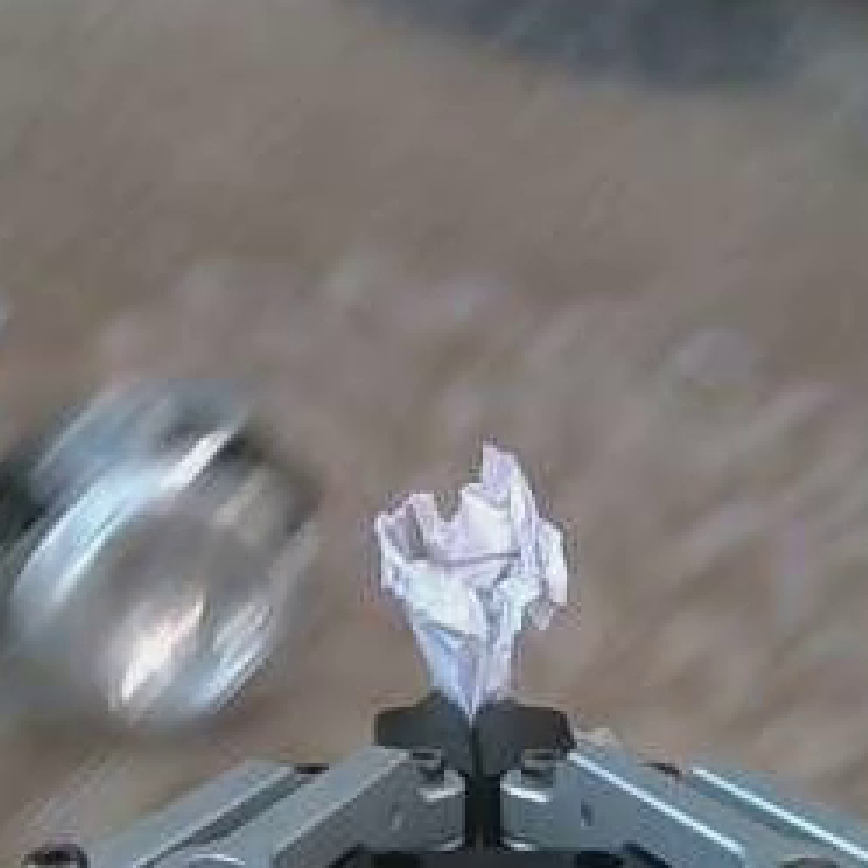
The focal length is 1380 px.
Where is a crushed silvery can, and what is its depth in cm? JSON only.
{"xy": [138, 547], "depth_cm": 30.3}
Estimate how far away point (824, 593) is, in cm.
42.6
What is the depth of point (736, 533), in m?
0.439
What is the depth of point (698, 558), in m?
0.424
